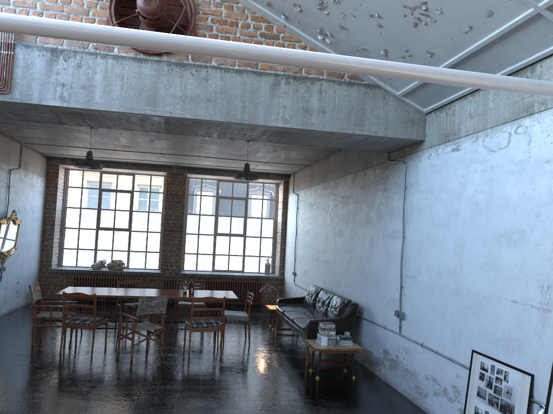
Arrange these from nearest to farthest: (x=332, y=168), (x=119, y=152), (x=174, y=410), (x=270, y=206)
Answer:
(x=174, y=410) < (x=332, y=168) < (x=119, y=152) < (x=270, y=206)

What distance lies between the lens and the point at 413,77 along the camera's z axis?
9.33ft

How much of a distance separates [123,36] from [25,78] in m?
3.57

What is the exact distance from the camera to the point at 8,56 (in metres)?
5.34

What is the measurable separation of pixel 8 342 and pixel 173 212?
6.19m

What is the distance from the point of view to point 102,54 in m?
5.57

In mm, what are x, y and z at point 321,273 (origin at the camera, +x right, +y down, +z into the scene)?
(995, 1471, 10563)

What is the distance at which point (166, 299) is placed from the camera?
779 cm

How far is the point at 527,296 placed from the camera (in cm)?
430

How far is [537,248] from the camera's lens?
13.8 feet

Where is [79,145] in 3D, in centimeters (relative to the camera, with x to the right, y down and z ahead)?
(-451, -142, 1096)

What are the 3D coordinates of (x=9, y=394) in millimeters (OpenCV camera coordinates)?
(-3208, 2261, 5754)

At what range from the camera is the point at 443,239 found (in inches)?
225

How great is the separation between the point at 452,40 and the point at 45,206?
11.8 meters

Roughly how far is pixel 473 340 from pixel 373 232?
9.82 feet

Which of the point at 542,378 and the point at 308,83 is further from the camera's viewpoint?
the point at 308,83

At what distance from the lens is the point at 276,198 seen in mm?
15139

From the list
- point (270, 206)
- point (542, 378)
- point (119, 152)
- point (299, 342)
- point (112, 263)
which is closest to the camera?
point (542, 378)

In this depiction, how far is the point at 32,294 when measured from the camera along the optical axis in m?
8.23

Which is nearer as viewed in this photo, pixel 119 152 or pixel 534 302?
pixel 534 302

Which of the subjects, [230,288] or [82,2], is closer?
[82,2]

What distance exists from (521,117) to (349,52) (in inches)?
88.0

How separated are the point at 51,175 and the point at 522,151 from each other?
40.1 ft
